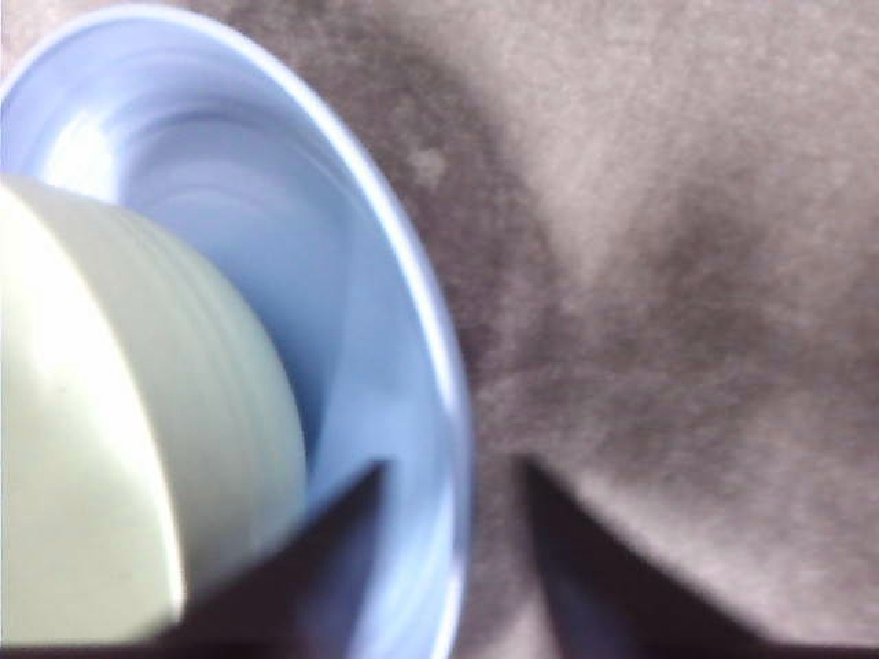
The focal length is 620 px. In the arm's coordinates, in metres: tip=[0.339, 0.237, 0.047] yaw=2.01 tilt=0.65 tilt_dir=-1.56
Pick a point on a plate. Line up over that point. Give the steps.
Plate: pixel (151, 110)
Going straight down, the gripper lands at: (455, 476)
Offset right in the picture ≈ -0.085 m
Offset up in the picture ≈ 0.078 m
Picture right, in the arm's axes = (cos(yaw), sin(yaw)) = (cos(2.01), sin(2.01)) = (-0.425, 0.905)
Picture up, in the arm's axes = (-sin(yaw), cos(yaw)) = (-0.905, -0.425)
Move = offset right * picture right + offset up * picture up = -0.085 * (-0.425, 0.905) + 0.078 * (-0.905, -0.425) = (-0.034, -0.110) m
Target = tip + move = (0.339, 0.237) + (-0.034, -0.110) = (0.305, 0.127) m
Length of the move = sqrt((-0.034)^2 + (-0.110)^2) = 0.115 m
Already lined up (within 0.02 m)? 0.115 >= 0.02, so no
